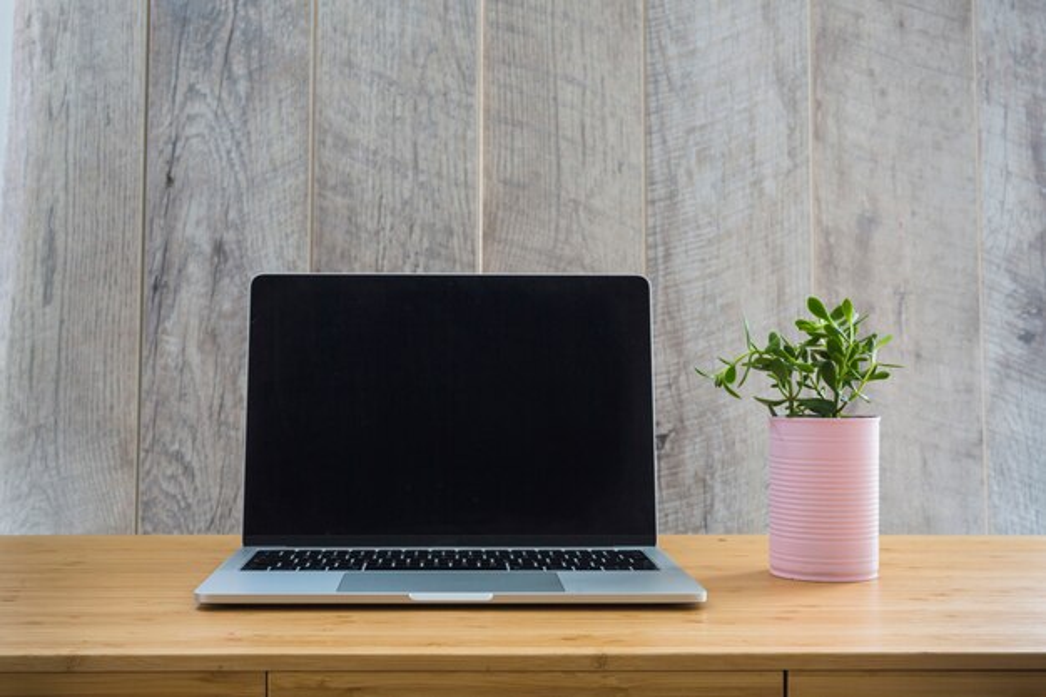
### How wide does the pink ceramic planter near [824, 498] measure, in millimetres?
The breadth of the pink ceramic planter near [824, 498] is about 72 millimeters.

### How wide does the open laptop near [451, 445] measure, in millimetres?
The breadth of the open laptop near [451, 445] is about 287 millimeters.

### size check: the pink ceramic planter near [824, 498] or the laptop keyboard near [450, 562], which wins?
Regardless of how they appear in the image, the bigger of the pink ceramic planter near [824, 498] and the laptop keyboard near [450, 562] is the laptop keyboard.

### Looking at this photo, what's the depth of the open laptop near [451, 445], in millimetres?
Measured from the camera, the open laptop near [451, 445] is 1081 millimeters away.

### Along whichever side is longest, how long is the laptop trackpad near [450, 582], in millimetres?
Judging from the image, the laptop trackpad near [450, 582] is about 141 millimeters long.

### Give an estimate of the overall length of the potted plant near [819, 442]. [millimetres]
The estimate for the length of the potted plant near [819, 442] is 190 millimeters.

